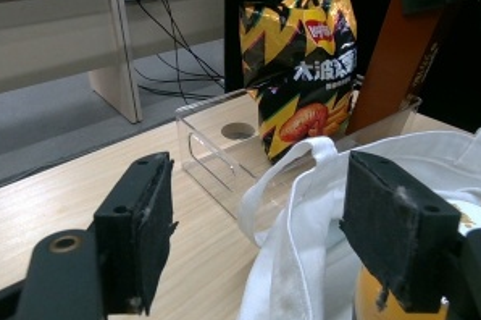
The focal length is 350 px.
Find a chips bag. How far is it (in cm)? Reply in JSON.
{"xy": [297, 34], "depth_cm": 35.8}
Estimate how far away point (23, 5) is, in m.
1.267
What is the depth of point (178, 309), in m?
0.283
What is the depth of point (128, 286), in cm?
7.3
